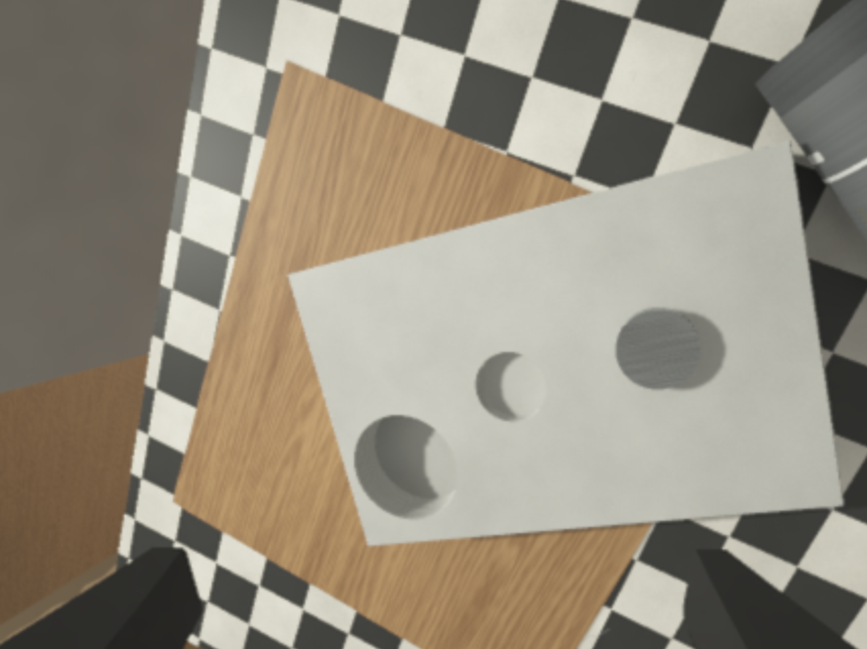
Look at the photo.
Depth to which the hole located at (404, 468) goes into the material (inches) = 0.9
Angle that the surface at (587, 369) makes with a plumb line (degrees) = 90
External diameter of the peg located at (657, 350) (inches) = 1.2
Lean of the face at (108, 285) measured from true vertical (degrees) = 0
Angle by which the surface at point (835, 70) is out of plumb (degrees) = 59
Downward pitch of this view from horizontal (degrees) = 67
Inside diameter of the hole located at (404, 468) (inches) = 2.0
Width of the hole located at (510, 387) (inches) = 1.2
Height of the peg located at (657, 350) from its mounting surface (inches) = 0.3
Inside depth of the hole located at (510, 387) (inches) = 0.3
